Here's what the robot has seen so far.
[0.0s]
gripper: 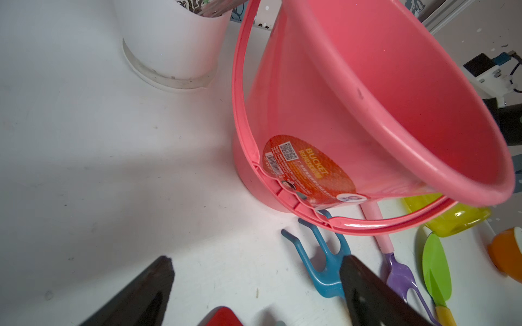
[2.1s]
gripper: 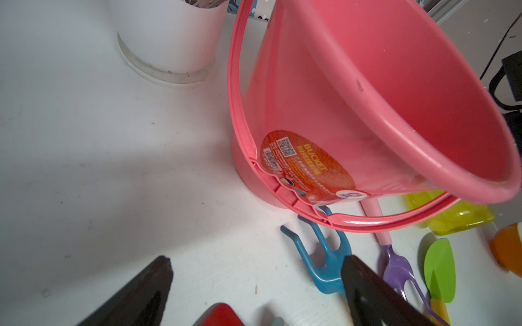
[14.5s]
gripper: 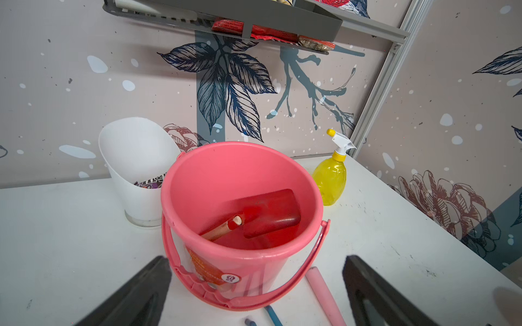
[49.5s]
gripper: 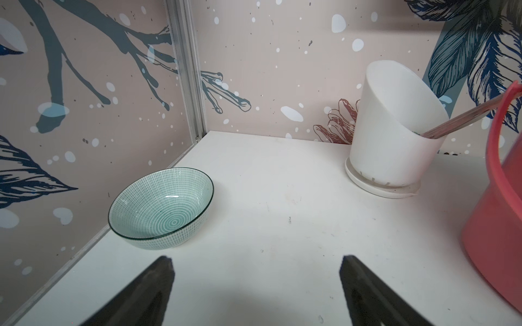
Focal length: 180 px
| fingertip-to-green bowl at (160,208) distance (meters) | 0.206 |
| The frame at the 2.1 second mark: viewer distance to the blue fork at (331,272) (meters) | 0.212 |
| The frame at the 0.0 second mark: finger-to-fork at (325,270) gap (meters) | 0.161 |
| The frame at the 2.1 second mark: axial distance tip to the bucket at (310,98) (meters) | 0.039 |
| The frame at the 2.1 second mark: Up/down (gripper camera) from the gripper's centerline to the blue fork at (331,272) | down |
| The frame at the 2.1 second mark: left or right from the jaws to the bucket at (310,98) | right |
